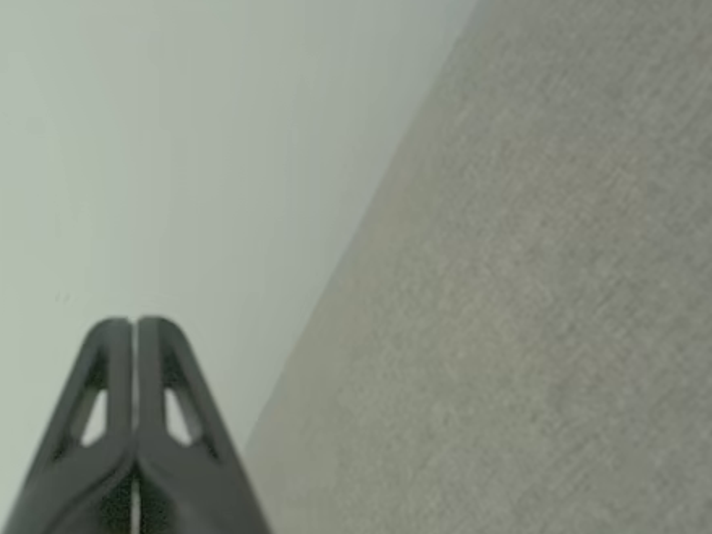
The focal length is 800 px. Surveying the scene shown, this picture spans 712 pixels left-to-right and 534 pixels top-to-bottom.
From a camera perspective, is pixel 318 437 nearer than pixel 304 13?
Yes

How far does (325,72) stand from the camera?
59.7cm

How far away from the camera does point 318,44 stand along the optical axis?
586mm

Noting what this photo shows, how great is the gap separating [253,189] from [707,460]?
455 millimetres

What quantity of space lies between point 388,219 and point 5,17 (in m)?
0.300

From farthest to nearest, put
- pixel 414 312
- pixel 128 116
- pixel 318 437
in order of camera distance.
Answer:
pixel 128 116, pixel 318 437, pixel 414 312

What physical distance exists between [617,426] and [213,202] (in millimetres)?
427

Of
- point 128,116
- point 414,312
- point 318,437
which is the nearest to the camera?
point 414,312

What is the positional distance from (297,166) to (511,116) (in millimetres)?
315

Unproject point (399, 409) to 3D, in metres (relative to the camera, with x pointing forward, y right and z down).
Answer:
(0.349, 0.017, 0.060)

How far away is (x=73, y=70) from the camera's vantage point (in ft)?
1.773

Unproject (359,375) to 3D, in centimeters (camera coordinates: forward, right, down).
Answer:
(39.6, 0.1, 5.2)

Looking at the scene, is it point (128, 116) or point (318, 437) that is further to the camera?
point (128, 116)

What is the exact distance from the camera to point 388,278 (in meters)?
0.400

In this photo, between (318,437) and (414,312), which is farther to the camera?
(318,437)

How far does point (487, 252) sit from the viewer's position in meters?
0.321

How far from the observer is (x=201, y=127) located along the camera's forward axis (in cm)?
59.0

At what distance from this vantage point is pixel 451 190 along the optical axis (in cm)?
36.4

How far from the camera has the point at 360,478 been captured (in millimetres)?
366

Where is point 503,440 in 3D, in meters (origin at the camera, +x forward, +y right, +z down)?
(0.280, 0.046, 0.057)

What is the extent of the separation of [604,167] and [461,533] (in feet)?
0.415

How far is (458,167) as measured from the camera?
364 mm

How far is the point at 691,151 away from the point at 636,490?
0.090 m
